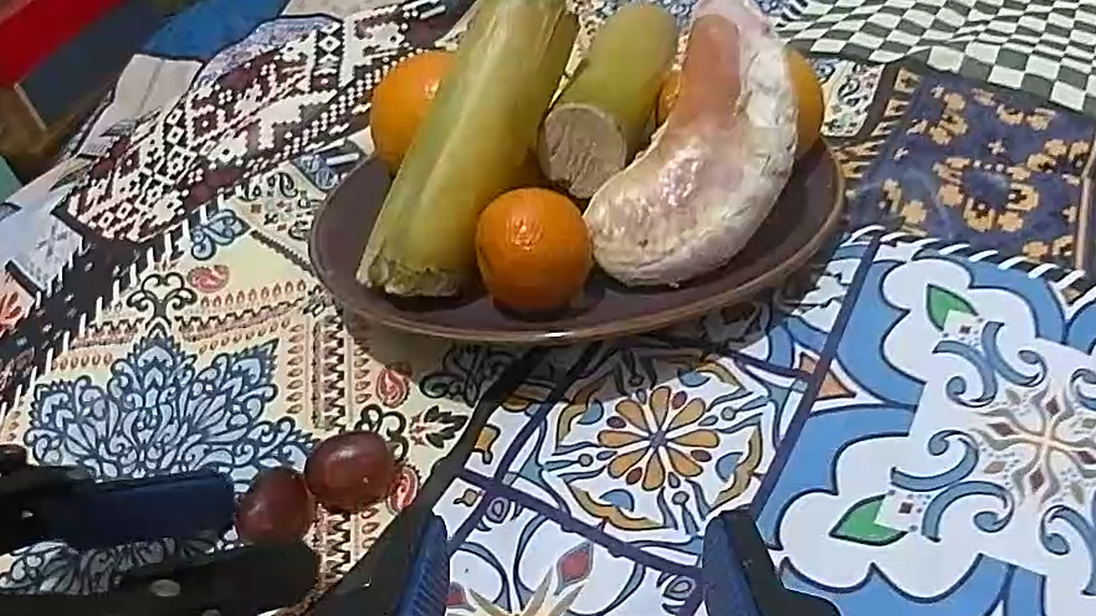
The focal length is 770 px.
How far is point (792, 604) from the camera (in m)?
0.09
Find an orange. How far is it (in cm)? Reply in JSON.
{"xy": [532, 245], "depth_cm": 21.5}
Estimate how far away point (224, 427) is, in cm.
23.7
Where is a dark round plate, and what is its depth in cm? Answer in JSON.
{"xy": [809, 205], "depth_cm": 24.4}
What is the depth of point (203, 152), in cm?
37.4
